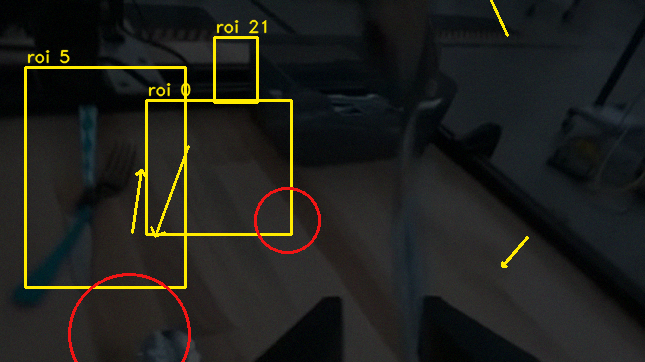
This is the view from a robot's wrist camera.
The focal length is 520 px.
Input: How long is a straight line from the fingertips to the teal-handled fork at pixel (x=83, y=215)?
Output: About 33.9 cm.
